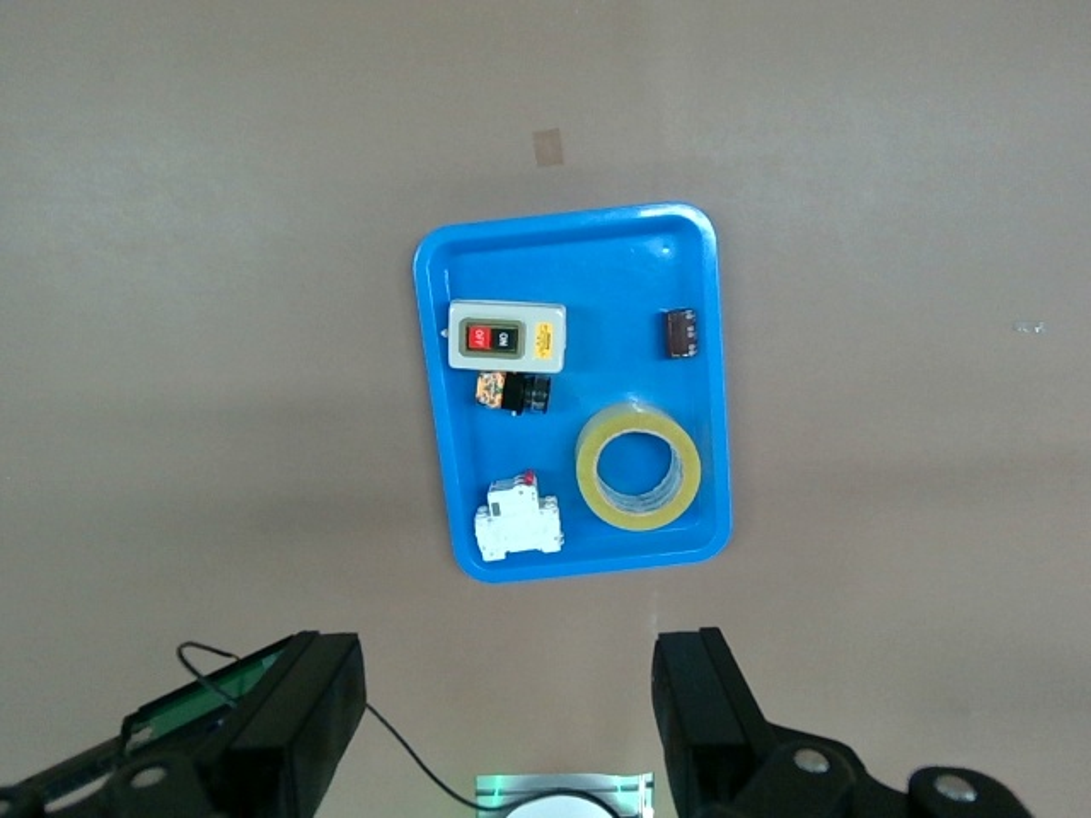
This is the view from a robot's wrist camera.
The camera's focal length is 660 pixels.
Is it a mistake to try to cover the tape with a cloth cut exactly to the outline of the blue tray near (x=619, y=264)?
no
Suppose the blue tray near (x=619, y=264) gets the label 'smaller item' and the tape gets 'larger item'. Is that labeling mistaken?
yes
